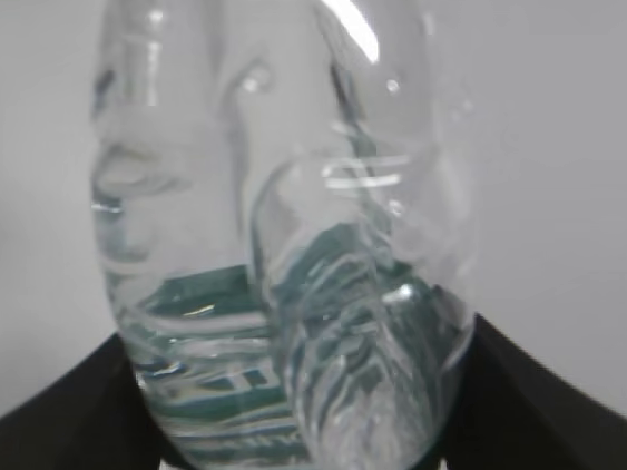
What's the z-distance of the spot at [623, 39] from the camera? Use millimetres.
approximately 336 millimetres
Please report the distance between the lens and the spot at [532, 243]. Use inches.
approximately 13.0 inches
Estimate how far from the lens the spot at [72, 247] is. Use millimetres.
approximately 264 millimetres
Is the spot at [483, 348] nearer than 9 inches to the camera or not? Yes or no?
yes
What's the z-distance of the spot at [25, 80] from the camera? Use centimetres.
approximately 23.8 centimetres
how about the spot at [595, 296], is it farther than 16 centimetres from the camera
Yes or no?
yes
